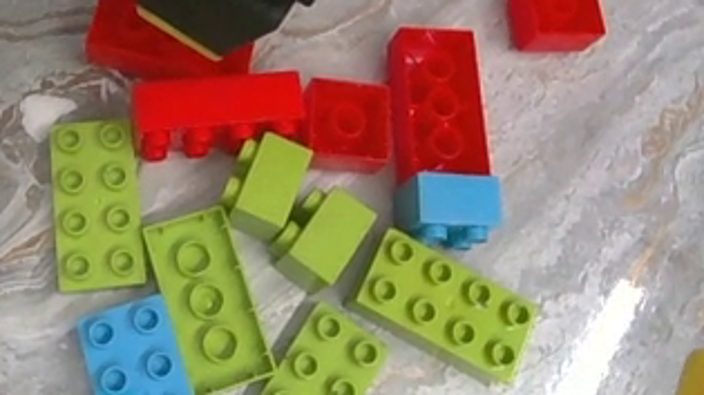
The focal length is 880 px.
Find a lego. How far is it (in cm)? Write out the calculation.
Pixel: (208, 297)
Opposite edges: (180, 217), (236, 384)
Apparent size = √((236 − 180)² + (384 − 217)²) = 176 px
Physical size ≈ 6.4 cm
Depth = focal length × physical size / apparent size = 880 × 6.4 / 176 = 32.0 cm
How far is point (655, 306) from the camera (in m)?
0.35
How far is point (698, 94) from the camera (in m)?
0.39
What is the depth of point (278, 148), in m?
0.32
